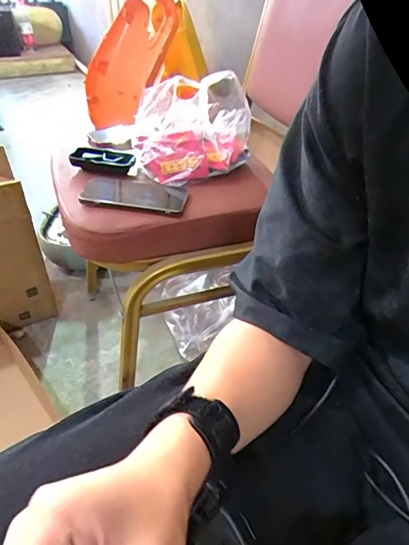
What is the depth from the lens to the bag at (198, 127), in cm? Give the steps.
Edge pixels: (133, 127), (250, 127)
Actual size parallel to the image plane ≈ 20.8 cm
Apparent size = 250 - 133 = 117 px
Focal length ≈ 410 px
Depth = focal length · actual size / apparent size = 410 · 20.8 / 117 = 72.9 cm
